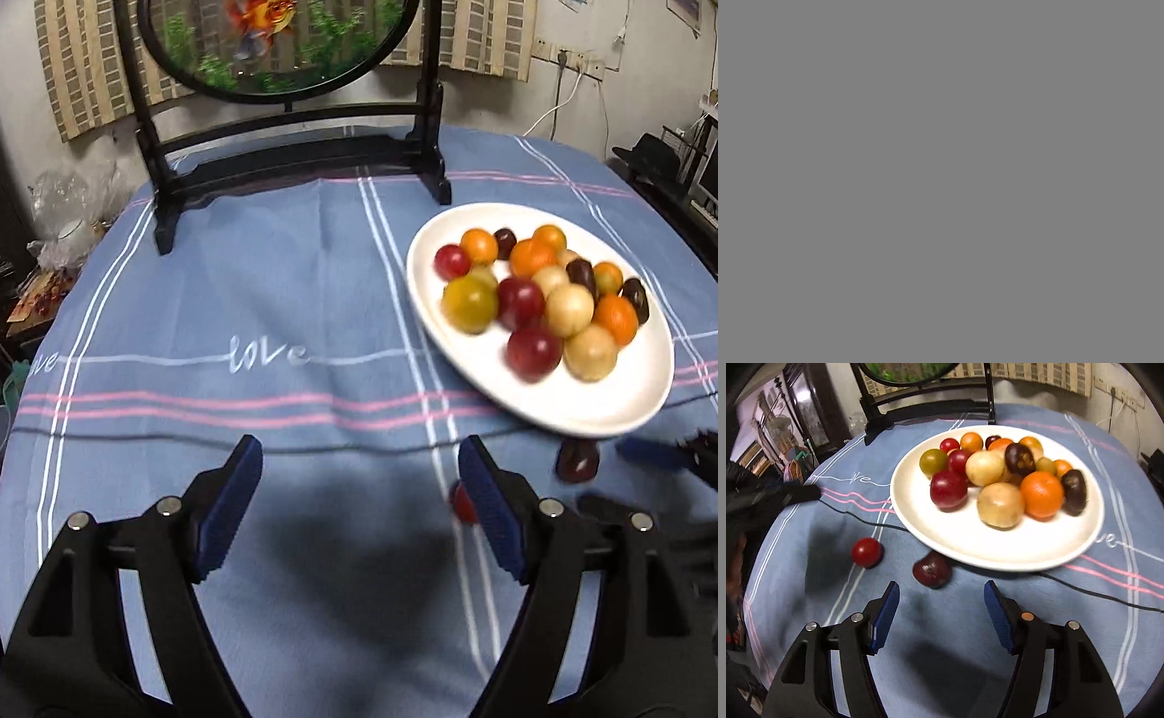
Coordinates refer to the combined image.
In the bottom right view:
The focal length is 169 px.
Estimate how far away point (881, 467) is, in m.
0.272
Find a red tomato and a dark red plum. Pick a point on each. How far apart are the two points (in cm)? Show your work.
Red tomato: at (866, 552), depth ≈ 15.3 cm
Dark red plum: at (932, 570), depth ≈ 13.2 cm
Offset in the image plane ≈ 6.7 cm
Depth offset = 15.3 - 13.2 = 2.1 cm
Straight-line distance = √(offset in the image plane² + depth offset²) = √(6.7² + 2.1²) = 7.0 cm
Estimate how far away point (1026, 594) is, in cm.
12.1
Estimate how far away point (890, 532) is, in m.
0.181
